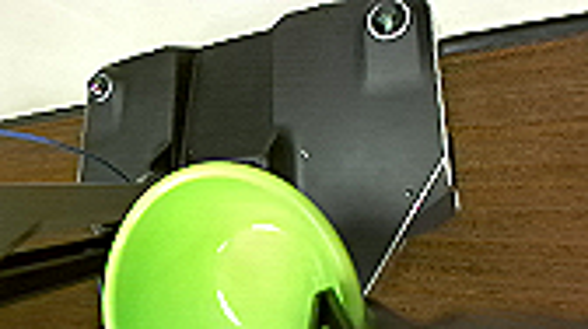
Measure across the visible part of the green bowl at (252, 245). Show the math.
Real size ≈ 10.8 cm
Endpoints: (113, 245), (344, 245)
Size in the image = 344 - 113 = 231 px
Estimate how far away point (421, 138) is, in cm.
39.1
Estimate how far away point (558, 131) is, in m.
0.574
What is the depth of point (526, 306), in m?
0.580
